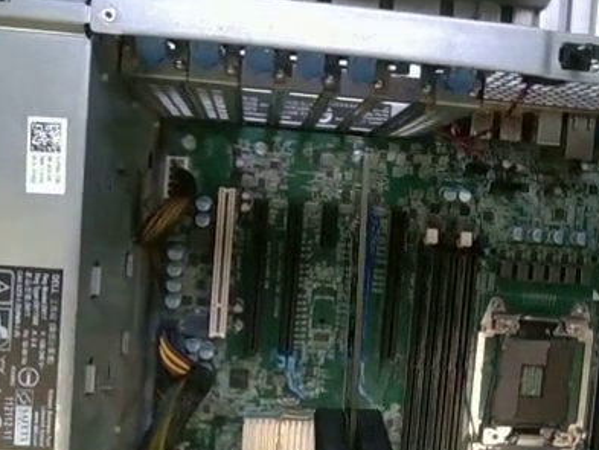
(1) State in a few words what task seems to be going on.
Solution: Working inside an open computer
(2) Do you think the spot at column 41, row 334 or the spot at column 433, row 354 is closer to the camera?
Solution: It looks like the spot at column 41, row 334 is nearer.
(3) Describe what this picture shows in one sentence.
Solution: The inside of an open desktop computer case, with a green motherboard, expansion slots, memory slots, a CPU socket and bundled cables next to a metal panel with labels.
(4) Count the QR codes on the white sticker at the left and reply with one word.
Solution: One
